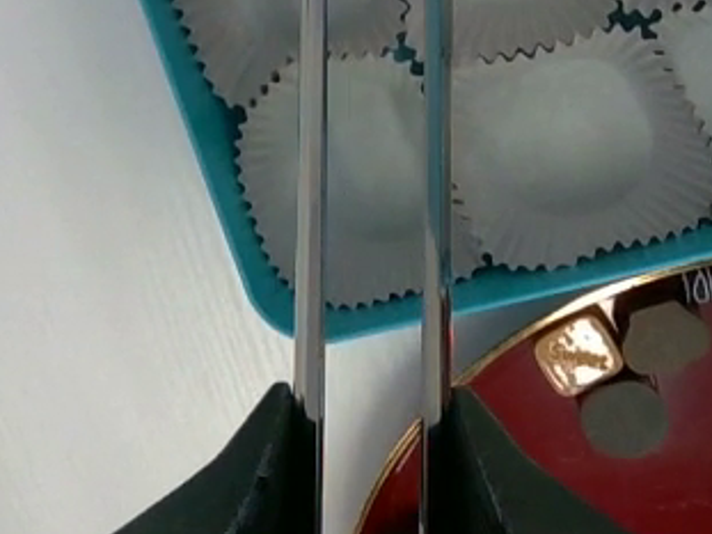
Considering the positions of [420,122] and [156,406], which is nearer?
[420,122]

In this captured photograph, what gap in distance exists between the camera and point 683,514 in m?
0.307

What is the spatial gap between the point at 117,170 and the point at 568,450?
0.587ft

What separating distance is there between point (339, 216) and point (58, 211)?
0.327 ft

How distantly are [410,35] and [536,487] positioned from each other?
0.169 meters

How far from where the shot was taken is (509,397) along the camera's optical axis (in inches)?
11.85

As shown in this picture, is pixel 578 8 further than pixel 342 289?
No

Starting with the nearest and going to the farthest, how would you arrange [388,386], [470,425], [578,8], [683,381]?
[470,425]
[578,8]
[683,381]
[388,386]

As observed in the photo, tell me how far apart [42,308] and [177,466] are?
0.250 ft

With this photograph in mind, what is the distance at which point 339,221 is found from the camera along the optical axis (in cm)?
28.4

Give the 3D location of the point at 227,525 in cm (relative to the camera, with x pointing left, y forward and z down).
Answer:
(1.3, 8.8, 2.5)

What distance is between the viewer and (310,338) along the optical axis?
167mm

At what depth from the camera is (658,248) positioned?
241 mm

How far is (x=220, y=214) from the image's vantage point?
242 mm

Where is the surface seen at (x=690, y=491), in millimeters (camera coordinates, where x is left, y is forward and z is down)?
(-116, 304, 78)

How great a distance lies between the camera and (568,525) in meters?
0.088

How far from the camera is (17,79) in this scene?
29.7 cm

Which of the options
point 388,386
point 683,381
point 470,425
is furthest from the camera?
point 388,386

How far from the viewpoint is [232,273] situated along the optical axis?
30.8 cm

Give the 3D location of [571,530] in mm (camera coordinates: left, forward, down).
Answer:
(-21, 86, 26)

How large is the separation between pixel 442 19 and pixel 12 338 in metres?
0.194

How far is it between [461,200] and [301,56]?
0.061 m

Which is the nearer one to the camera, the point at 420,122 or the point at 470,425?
the point at 470,425
